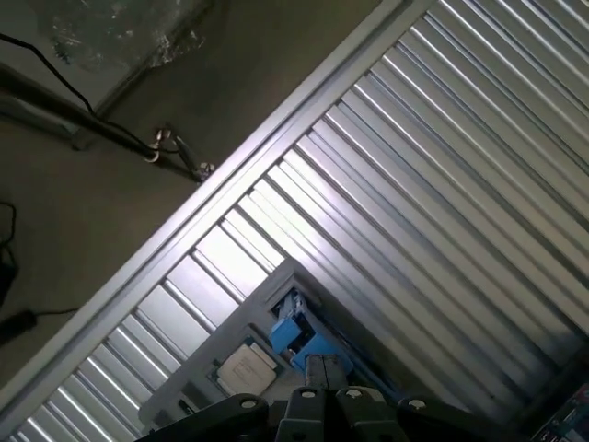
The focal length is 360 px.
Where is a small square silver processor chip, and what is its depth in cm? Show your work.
Position in the image: (246, 368)
Opposite edges: (227, 392), (266, 353)
Apparent span = √((266 − 227)² + (392 − 353)²) = 55 px
True span ≈ 4.9 cm
Depth = focal length × true span ÷ apparent span = 360 × 4.9 ÷ 55 = 32.1 cm
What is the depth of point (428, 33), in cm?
35.1
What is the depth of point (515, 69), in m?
0.347
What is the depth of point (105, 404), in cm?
33.9
